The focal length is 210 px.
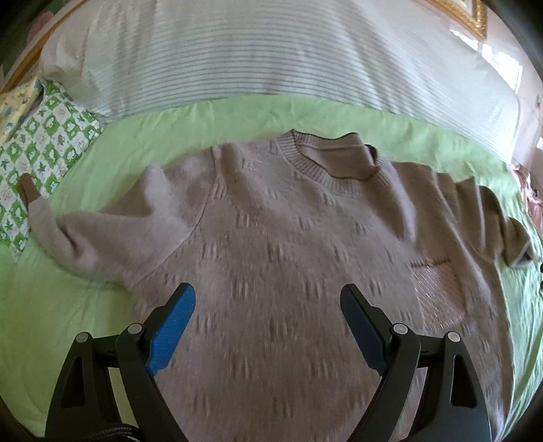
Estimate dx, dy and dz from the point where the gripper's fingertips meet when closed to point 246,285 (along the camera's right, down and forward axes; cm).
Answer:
(-2.1, 2.2, 6.8)

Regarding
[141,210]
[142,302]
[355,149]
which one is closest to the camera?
[142,302]

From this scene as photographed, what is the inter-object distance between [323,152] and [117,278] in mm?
318

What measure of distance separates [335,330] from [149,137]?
41.1cm

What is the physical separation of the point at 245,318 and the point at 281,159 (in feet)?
0.682

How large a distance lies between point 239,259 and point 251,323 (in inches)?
2.59

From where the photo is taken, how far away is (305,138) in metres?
0.296

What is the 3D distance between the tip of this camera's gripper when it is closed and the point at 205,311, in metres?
0.090

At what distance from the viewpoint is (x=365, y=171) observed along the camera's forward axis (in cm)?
27.0

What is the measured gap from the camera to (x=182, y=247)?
0.698 ft

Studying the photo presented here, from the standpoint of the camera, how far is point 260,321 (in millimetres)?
180

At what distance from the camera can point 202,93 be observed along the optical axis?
12.84 inches

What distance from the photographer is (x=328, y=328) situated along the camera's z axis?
17.5 centimetres

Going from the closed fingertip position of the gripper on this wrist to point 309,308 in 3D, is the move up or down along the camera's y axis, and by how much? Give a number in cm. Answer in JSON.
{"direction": "down", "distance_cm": 4.2}

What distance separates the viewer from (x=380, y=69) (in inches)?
10.69

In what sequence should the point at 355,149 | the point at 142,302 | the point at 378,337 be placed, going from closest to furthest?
1. the point at 378,337
2. the point at 142,302
3. the point at 355,149

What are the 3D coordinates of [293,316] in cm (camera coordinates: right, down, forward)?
(2.3, 8.2, 18.3)

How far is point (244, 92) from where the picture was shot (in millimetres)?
332

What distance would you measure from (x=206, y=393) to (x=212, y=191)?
8.79 inches

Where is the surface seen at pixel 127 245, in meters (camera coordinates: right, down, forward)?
(-0.157, 0.020, 0.195)

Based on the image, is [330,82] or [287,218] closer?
[287,218]

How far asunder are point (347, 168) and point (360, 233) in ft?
0.335

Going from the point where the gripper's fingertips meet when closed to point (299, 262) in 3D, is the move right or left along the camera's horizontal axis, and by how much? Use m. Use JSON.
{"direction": "right", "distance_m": 0.032}

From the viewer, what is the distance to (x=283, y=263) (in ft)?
0.694

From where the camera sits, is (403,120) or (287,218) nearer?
(287,218)

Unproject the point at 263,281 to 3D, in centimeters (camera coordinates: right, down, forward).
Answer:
(-0.5, 5.3, 20.1)

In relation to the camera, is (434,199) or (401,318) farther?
(434,199)
